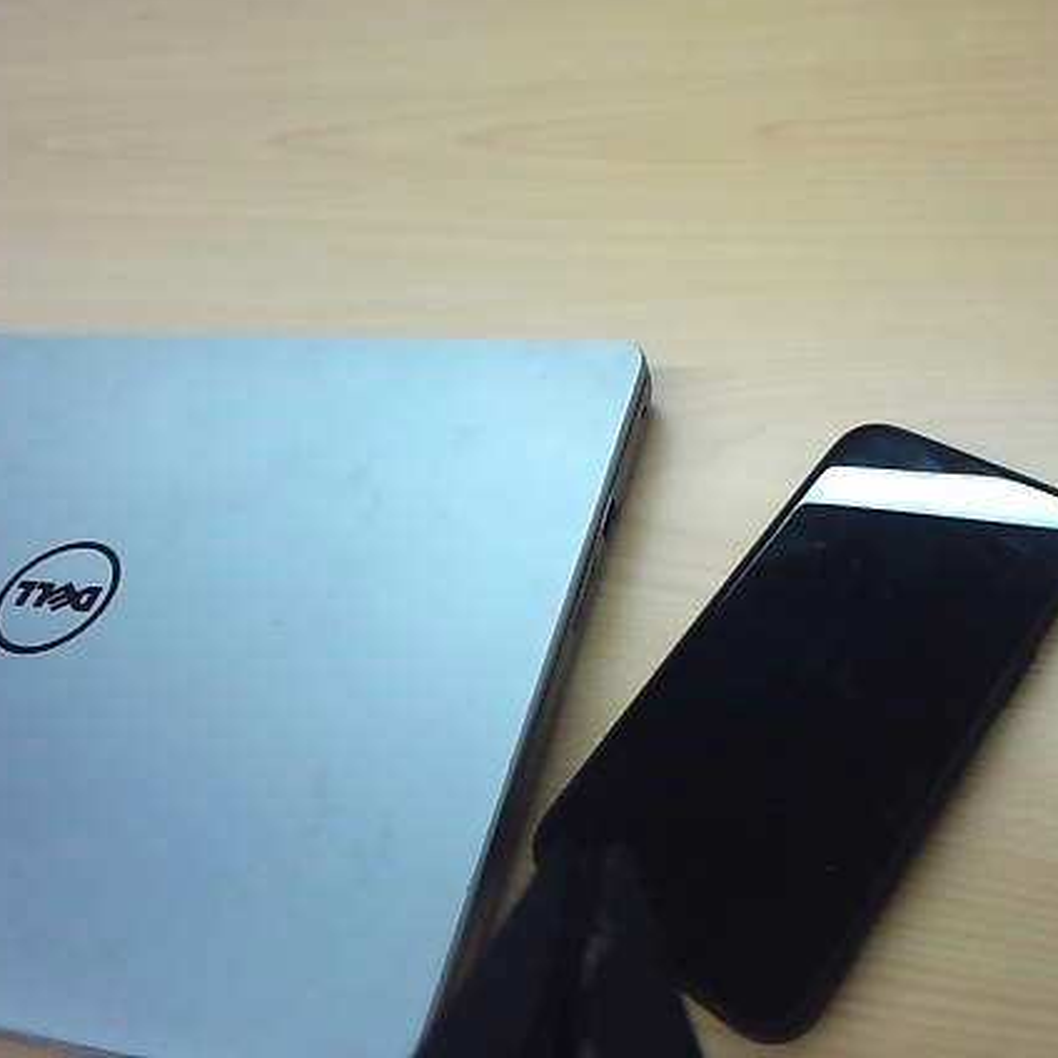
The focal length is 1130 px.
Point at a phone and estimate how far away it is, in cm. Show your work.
Position in the image: (862, 684)
Edges: (692, 625), (948, 790)
Size in pixels = √((948 − 692)² + (790 − 625)²) = 305 px
Physical size ≈ 8.0 cm
Distance from the camera = focal length × physical size ÷ size in pixels = 1130 × 8.0 ÷ 305 = 29.6 cm
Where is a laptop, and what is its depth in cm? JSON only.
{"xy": [240, 657], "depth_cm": 31.7}
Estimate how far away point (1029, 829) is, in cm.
26.8
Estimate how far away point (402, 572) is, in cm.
32.7
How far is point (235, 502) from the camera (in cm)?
35.8
